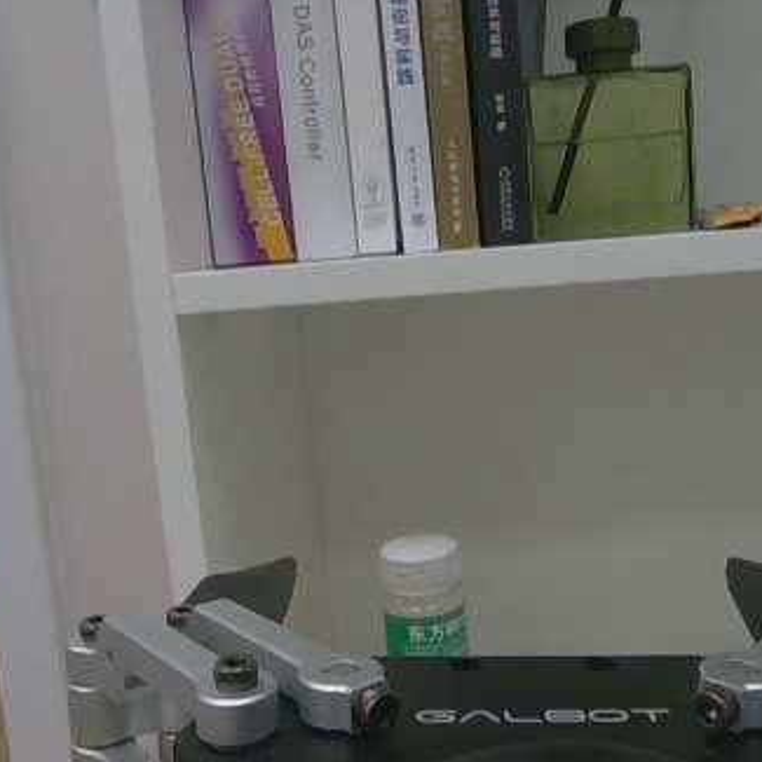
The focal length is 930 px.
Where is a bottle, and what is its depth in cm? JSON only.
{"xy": [418, 563], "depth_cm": 44.3}
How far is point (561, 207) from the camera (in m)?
0.513
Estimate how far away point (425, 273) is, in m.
0.402
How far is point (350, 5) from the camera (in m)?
0.441
